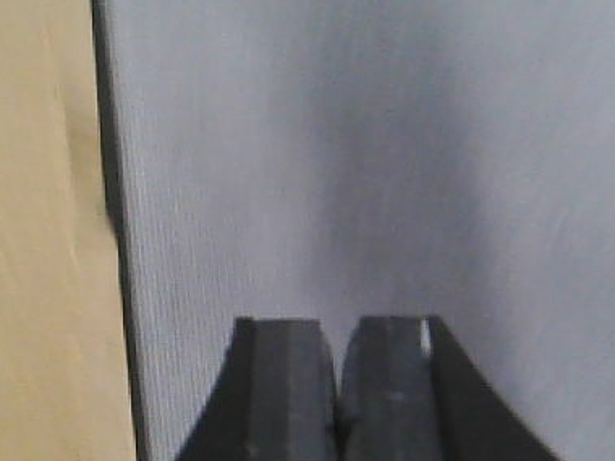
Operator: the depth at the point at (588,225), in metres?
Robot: 0.311 metres
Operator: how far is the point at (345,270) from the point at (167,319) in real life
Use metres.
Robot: 0.073 metres
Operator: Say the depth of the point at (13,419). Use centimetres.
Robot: 24.0 centimetres
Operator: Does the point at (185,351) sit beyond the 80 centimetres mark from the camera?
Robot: No
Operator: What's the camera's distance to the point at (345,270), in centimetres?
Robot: 31.9 centimetres
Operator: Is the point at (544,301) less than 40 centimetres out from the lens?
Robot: Yes
